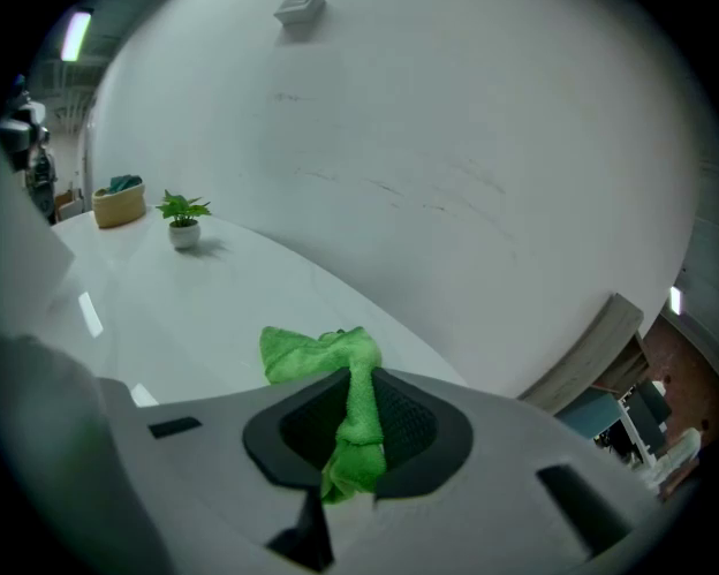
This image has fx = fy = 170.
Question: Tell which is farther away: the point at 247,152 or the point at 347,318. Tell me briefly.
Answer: The farther one is the point at 247,152.

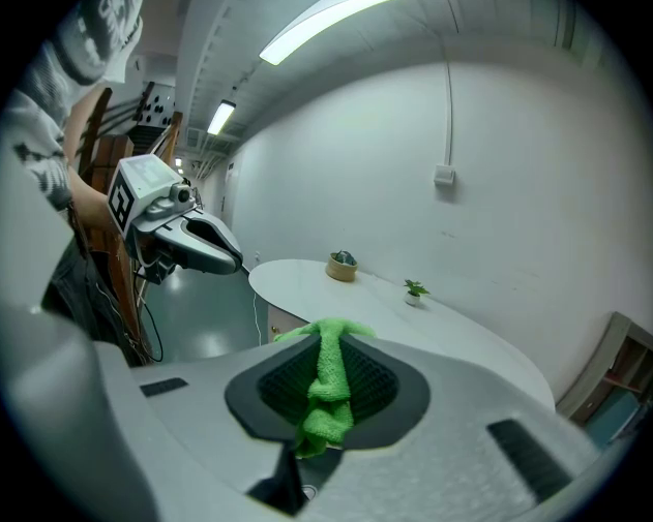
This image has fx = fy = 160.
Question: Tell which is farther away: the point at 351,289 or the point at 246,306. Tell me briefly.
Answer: The farther one is the point at 246,306.

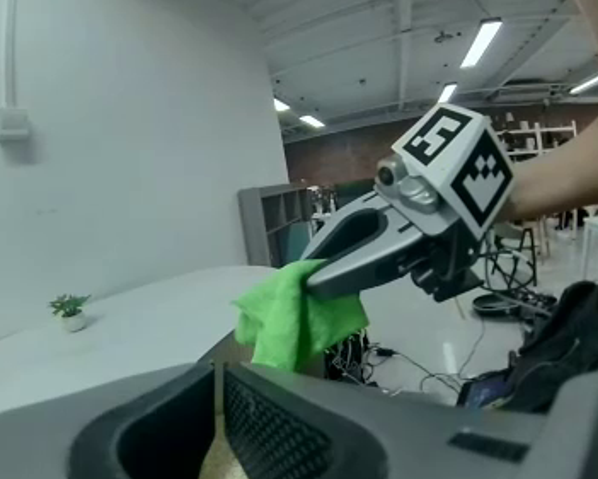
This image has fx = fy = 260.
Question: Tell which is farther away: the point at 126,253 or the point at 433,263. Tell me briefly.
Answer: The farther one is the point at 126,253.

